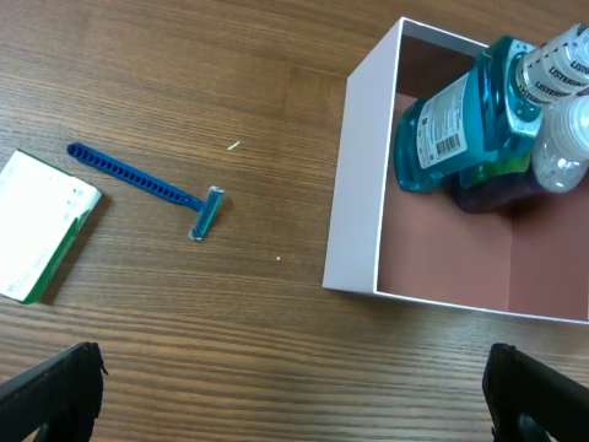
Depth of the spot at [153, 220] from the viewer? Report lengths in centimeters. ~30.0 cm
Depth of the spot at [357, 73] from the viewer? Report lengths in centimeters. ~33.6 cm
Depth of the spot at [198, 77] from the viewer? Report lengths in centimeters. ~32.4 cm
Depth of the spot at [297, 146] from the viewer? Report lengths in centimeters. ~33.9 cm
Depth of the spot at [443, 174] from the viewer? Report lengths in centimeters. ~30.7 cm
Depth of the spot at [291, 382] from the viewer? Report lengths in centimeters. ~31.1 cm
